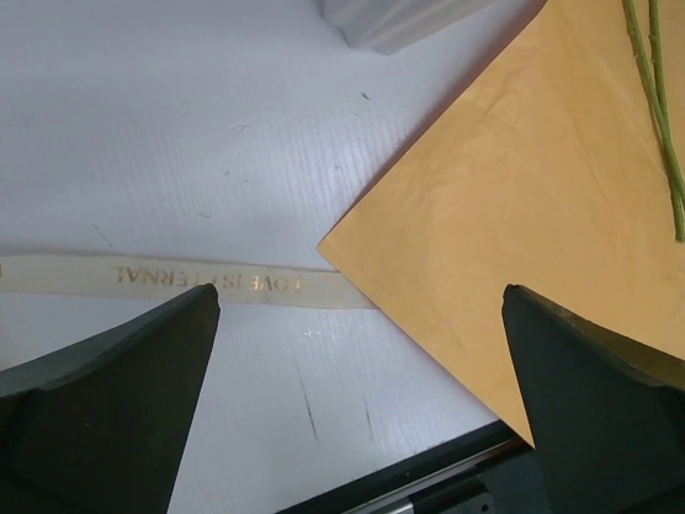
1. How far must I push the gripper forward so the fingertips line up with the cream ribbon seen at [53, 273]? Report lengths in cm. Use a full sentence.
Ignoring sideways offset, the cream ribbon seen at [53, 273] is ahead of the fingertips along the gripper's pointing direction by 7.4 centimetres.
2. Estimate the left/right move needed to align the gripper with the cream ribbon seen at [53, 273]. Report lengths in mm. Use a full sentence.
The arm's lateral step to align the jaws with the cream ribbon seen at [53, 273] is 172 millimetres to the left.
